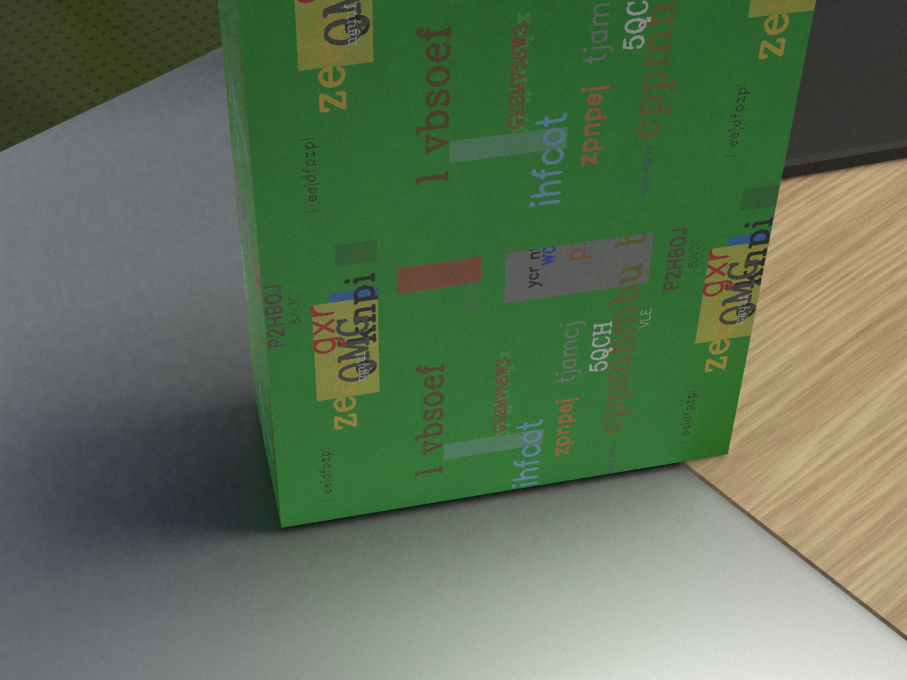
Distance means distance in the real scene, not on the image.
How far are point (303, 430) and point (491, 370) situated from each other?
6.1 cm

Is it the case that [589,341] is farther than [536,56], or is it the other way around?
[589,341]

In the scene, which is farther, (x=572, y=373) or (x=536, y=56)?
(x=572, y=373)

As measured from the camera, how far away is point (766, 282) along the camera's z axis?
644 mm

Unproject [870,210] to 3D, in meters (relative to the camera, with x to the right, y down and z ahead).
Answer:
(0.168, -0.052, 0.676)

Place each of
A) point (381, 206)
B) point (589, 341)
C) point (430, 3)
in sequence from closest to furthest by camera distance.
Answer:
point (430, 3) < point (381, 206) < point (589, 341)

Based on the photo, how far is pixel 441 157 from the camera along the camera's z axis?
18.11 inches

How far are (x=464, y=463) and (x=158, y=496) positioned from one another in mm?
104

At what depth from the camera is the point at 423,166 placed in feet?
1.512

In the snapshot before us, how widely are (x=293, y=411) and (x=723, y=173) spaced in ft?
0.485

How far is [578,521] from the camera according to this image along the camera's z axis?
56.0cm

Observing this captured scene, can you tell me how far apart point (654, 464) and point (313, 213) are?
0.171 metres

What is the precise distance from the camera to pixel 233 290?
25.14 inches

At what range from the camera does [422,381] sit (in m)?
0.519

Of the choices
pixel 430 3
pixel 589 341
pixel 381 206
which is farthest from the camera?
pixel 589 341

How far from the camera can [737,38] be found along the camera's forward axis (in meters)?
0.455

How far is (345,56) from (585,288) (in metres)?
0.117

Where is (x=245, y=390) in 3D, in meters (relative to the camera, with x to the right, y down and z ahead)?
(-0.074, 0.018, 0.601)

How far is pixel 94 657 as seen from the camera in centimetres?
51.7

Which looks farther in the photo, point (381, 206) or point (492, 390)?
point (492, 390)

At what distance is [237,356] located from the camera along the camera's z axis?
0.613 metres

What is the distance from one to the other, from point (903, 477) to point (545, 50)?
8.69 inches

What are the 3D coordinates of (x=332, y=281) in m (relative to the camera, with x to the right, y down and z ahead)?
(-0.035, -0.017, 0.482)
